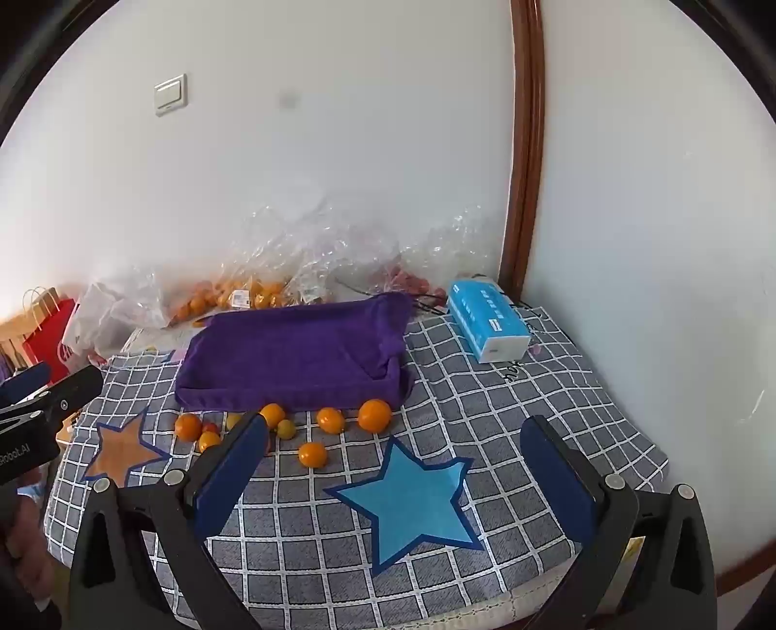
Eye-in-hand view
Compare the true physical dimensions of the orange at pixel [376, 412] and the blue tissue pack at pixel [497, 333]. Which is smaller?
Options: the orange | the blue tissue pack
the orange

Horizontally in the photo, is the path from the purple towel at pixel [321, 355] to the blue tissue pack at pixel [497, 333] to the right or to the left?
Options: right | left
right

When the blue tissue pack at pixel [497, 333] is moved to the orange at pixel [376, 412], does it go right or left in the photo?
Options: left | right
left

